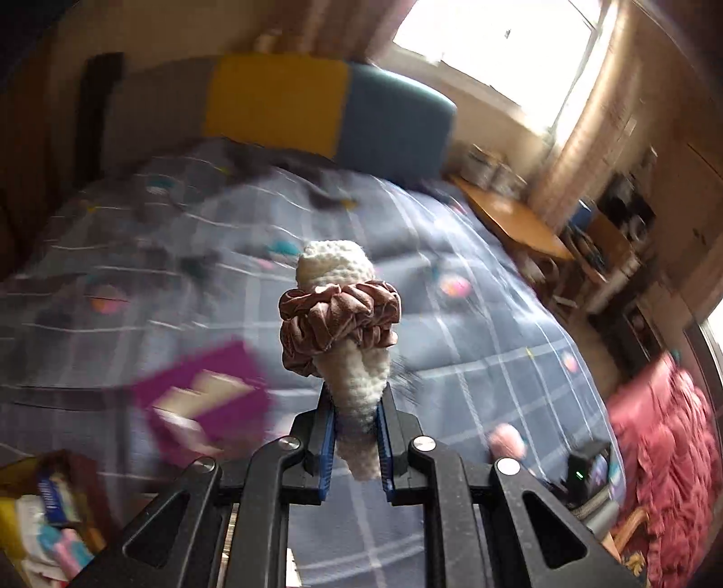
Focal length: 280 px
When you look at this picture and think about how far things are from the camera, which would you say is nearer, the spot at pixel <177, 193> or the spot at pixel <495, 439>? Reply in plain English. The spot at pixel <495, 439>.
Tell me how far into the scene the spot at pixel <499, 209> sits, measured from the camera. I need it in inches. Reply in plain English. Somewhere near 37.9 inches.
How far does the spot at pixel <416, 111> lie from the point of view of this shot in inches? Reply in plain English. I'd estimate 26.5 inches.
